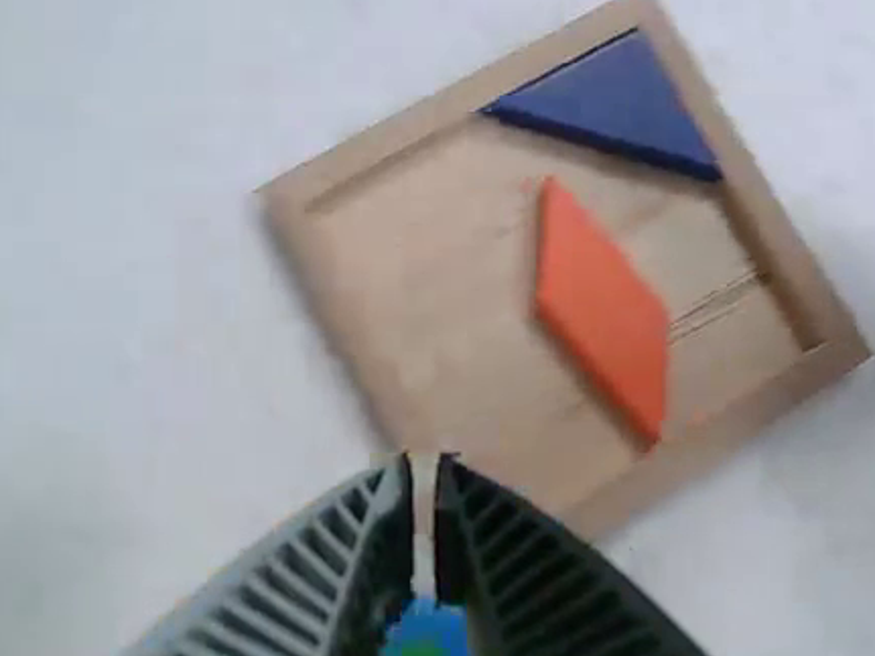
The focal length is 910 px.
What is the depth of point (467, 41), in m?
0.271
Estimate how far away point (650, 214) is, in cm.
26.2
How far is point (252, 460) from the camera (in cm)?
24.3
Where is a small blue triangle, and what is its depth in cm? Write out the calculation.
Position in the image: (610, 100)
Edges: (601, 148), (635, 31)
Span in the image = sqrt((635 - 601)^2 + (148 - 31)^2) = 122 px
Physical span: about 3.7 cm
Distance from the camera = focal length * physical span / span in the image = 910 * 3.7 / 122 = 27.6 cm
